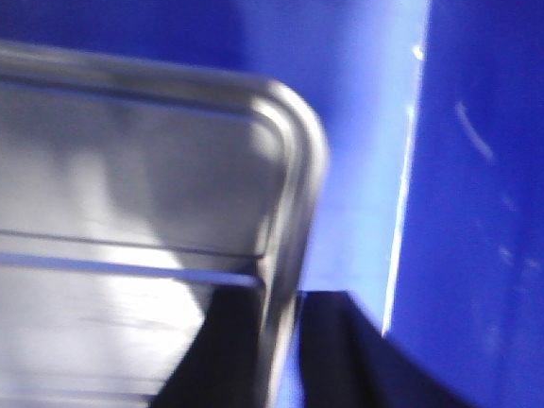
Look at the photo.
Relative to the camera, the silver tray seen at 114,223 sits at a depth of 11.5 cm.
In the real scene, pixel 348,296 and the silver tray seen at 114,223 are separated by 5.9 cm, point to point.
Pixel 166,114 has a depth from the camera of 10.7 cm.
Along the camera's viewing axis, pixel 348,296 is 10.9 cm out.
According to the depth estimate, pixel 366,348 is 8.6 cm from the camera.
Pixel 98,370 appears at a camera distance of 12.5 cm.
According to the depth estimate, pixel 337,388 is 7.9 cm from the camera.
